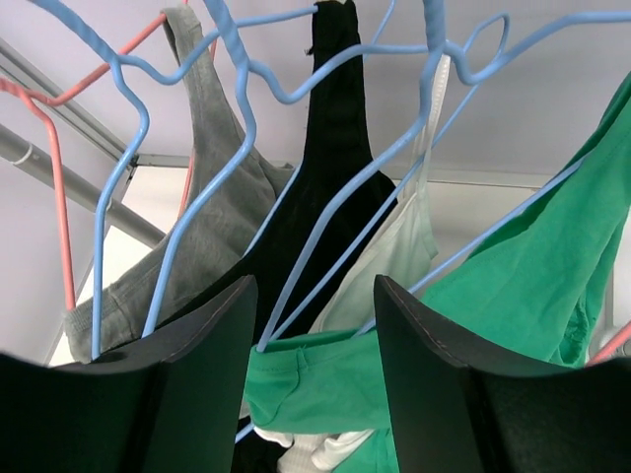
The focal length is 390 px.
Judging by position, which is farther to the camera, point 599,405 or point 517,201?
point 517,201

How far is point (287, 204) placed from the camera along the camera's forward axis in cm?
28.1

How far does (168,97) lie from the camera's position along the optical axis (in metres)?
0.571

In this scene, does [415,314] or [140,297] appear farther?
[140,297]

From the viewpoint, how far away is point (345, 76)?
0.270 meters

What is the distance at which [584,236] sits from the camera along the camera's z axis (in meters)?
0.247

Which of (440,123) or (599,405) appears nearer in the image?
(599,405)

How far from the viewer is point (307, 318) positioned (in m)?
0.336

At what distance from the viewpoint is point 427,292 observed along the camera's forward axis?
27.5 cm

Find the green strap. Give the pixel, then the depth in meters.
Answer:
(335,379), 0.203 meters

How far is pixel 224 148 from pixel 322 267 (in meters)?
0.142

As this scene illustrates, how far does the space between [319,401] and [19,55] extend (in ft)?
2.212

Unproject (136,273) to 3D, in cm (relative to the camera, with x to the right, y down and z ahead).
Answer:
(-11.9, 2.1, 25.2)

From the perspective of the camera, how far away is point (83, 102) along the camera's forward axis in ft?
2.118

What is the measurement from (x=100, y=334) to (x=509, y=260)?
0.849 ft

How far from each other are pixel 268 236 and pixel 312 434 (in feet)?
0.430

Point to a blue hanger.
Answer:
[294, 276]

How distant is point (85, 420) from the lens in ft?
0.155

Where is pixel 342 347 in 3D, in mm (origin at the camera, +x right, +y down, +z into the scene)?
(14, 58, 210)
